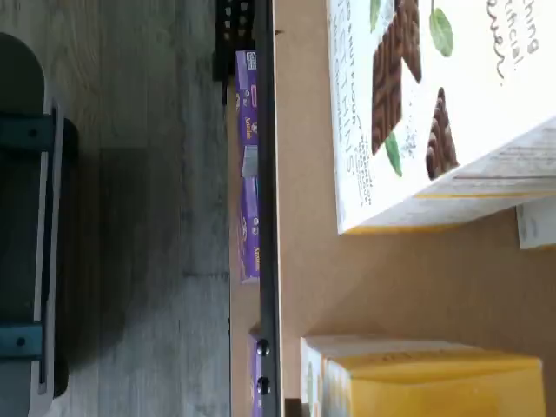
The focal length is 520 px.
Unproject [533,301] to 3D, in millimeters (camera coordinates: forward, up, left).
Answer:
(261, -41, -123)

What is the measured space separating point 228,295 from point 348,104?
30.49 inches

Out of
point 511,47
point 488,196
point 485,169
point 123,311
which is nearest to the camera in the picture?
point 511,47

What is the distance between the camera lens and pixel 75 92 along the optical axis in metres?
0.988

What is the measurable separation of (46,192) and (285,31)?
48.0cm

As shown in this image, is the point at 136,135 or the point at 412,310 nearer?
the point at 412,310

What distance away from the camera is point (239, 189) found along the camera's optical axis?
927mm

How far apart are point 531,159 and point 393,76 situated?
5.9cm

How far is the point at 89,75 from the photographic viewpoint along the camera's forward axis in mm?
998

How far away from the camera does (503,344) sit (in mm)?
256

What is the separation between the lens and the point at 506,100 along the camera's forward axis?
10.6 centimetres

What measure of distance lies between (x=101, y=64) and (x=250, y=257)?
1.786 feet

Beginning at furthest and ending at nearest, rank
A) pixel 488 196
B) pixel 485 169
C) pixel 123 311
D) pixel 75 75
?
pixel 75 75, pixel 123 311, pixel 488 196, pixel 485 169

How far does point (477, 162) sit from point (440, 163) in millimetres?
14

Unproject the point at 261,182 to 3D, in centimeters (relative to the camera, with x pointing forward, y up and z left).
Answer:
(31.1, 2.1, 1.5)

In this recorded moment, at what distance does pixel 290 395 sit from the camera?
24.0cm

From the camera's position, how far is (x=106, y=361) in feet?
3.000

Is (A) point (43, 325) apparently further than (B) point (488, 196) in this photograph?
Yes

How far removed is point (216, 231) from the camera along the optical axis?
98.0 cm

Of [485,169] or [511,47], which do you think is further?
[485,169]

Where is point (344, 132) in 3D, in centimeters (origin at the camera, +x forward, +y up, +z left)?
(23.1, 3.8, -2.6)

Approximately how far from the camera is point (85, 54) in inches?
39.53

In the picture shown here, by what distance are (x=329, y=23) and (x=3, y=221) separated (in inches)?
20.02
